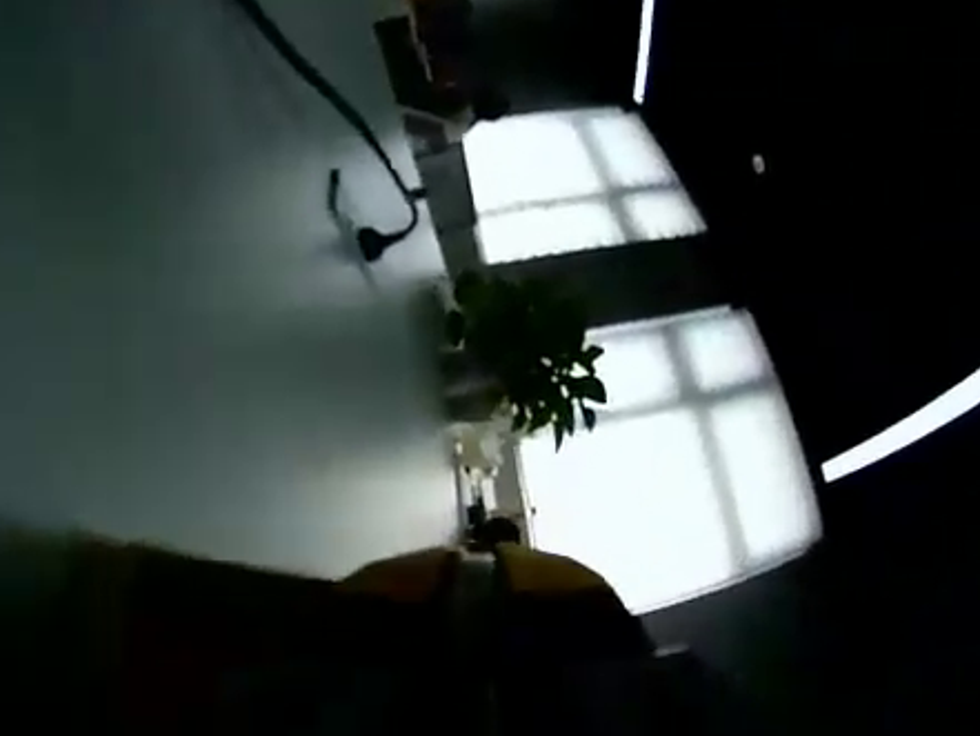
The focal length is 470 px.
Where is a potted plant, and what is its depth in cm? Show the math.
Location: (514, 330)
Opposite edges: (485, 379), (583, 313)
Size in pixels = √((583 − 485)² + (379 − 313)²) = 118 px
Actual size ≈ 27.9 cm
Depth = focal length × actual size ÷ size in pixels = 470 × 27.9 ÷ 118 = 111.1 cm
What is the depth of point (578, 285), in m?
3.14
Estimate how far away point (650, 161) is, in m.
3.69
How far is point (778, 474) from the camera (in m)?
2.44
